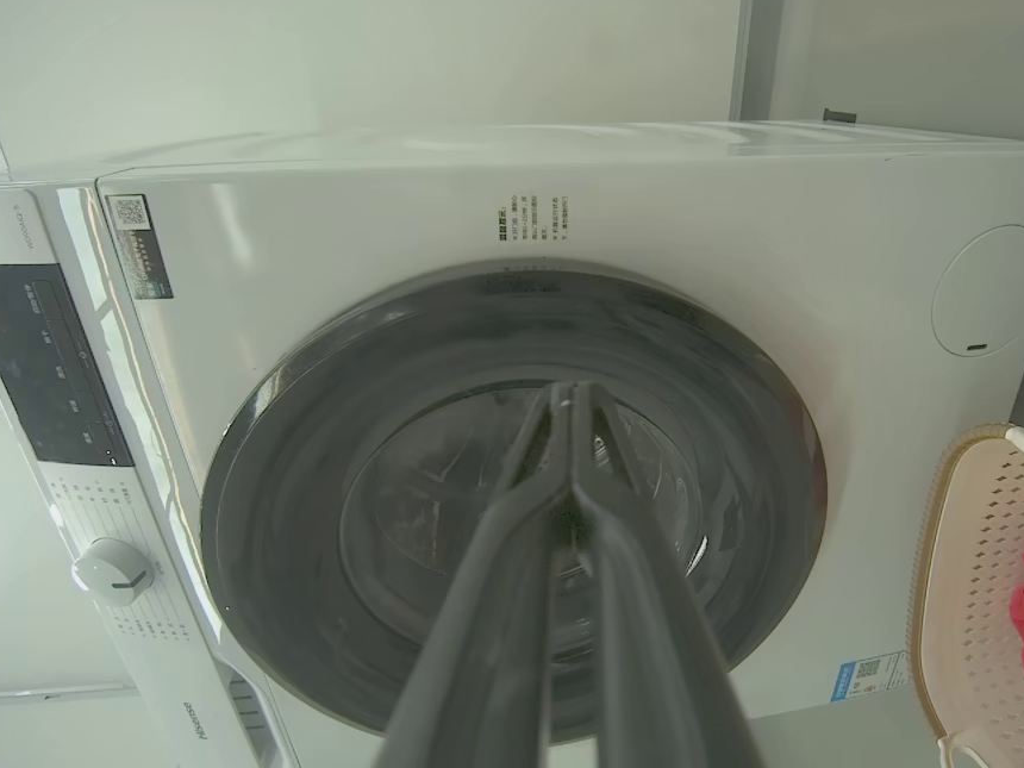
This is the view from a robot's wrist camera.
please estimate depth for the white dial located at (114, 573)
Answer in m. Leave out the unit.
0.477
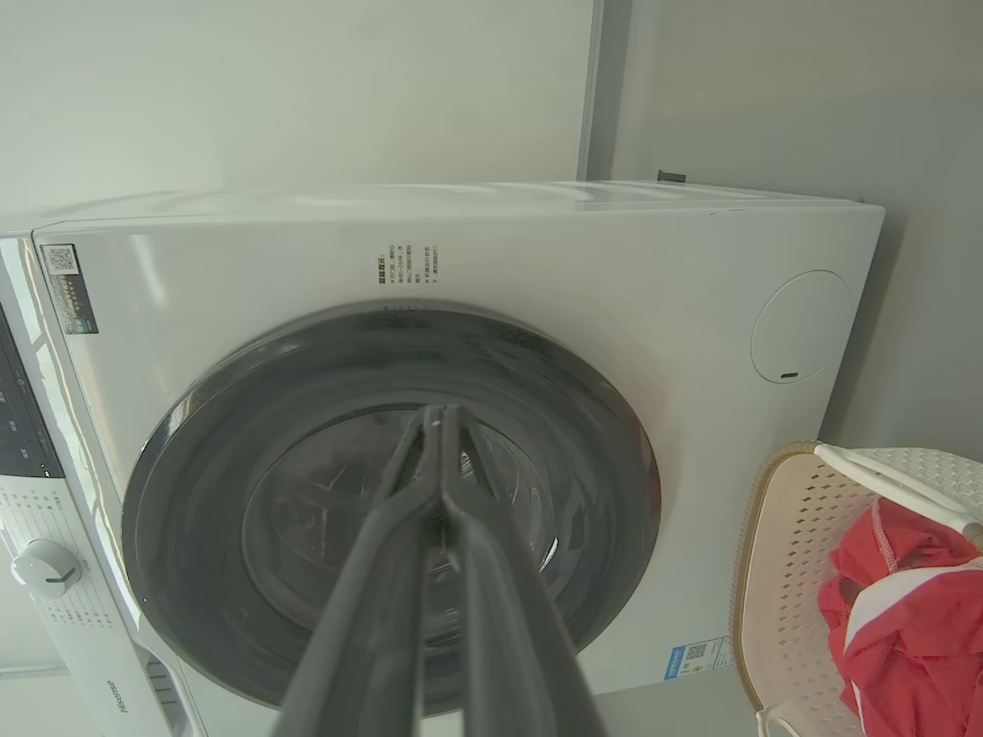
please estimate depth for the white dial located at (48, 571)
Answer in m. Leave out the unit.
0.477
